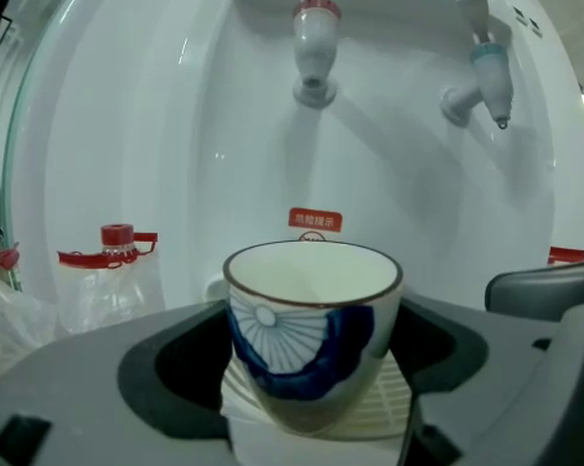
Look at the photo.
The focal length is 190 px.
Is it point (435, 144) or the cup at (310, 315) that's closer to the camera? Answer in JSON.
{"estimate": "cup at (310, 315)"}

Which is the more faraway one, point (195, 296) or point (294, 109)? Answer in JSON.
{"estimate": "point (195, 296)"}

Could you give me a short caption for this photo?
A gripper holds a patterned cup in front of a white water dispenser.

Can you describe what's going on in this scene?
A gripper is holding a small cup with a blue and white pattern in front of what looks like a white water dispenser. Two spouts stick out from the back wall above, and there is a red warning label below them. Clear plastic packaging with red tops can be seen off to the left.

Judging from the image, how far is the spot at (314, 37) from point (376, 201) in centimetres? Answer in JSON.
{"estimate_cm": 9.4}

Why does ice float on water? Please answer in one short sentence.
Ice floats because it is less dense than liquid water.

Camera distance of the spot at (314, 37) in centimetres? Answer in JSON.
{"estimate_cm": 5.2}

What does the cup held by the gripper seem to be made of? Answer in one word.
Ceramic

